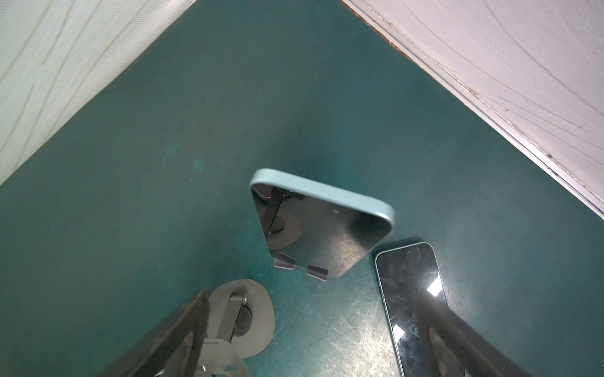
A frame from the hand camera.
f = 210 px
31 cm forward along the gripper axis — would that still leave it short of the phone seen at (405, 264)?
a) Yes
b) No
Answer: b
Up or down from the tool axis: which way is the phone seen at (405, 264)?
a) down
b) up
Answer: a
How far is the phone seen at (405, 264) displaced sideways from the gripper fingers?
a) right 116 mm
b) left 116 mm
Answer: a
